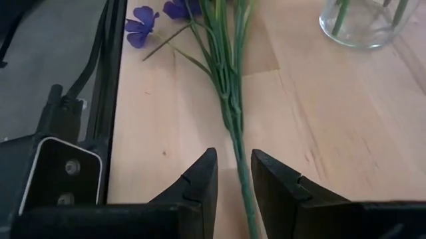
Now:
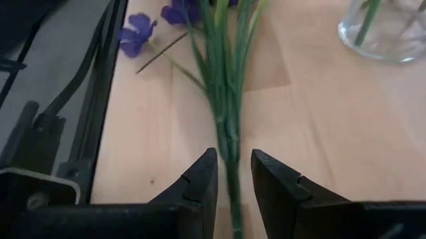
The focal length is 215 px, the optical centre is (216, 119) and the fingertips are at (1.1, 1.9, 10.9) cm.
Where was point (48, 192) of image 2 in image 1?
[78, 161]
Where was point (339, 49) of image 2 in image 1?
[320, 39]
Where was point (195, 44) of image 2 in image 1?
[197, 34]
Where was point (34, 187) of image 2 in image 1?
[70, 154]
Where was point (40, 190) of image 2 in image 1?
[74, 157]
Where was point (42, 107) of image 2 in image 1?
[64, 90]
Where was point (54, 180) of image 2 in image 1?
[83, 150]
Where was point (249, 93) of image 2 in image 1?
[245, 77]
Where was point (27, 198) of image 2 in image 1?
[65, 163]
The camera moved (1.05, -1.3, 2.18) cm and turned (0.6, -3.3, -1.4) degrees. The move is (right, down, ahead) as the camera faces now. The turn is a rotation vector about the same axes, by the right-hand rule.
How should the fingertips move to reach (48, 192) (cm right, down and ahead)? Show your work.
Match in image 1: (78, 161)
Lens distortion: small
With the camera's turn undone = (78, 161) rotated by (-0.6, 3.3, 1.4) degrees = (94, 159)
Shift in x = 94 - 48 = 46 px
Pixels from centre = 94 - 216 = -122 px
Depth = (focal length · move right - pixels from centre · move ahead) / shift = (215 · 1.05 - (-122) · 2.18) / 46 = (225.75 - (-265.96)) / 46 = 491.71 / 46 = 10.7 cm
Right of the camera ≈ -8.5 cm
Down from the camera ≈ 3.7 cm
From the fingertips = (right, down, depth) - fingertips = (-8.5, 3.7, 10.7) - (1.1, 1.9, 10.9) = (-9.6, 1.8, -0.2) cm
Between the fingers? no
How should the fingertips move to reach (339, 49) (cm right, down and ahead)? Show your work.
Match in image 1: (320, 39)
Lens distortion: small
With the camera's turn undone = (320, 39) rotated by (-0.6, 3.3, 1.4) degrees = (337, 42)
Shift in y = 42 - 49 = -7 px, too small to triangulate
Depth by eye ≈ 14.6 cm
Right of the camera = (x - centre x) · depth / focal length = (339 - 216) · 14.6 / 215 = 8.4 cm
Down from the camera = (y - centre y) · depth / focal length = (49 - 119) · 14.6 / 215 = -4.8 cm
From the fingertips = (right, down, depth) - fingertips = (8.4, -4.8, 14.6) - (1.1, 1.9, 10.9) = (7.3, -6.7, 3.7) cm
Between the fingers? no
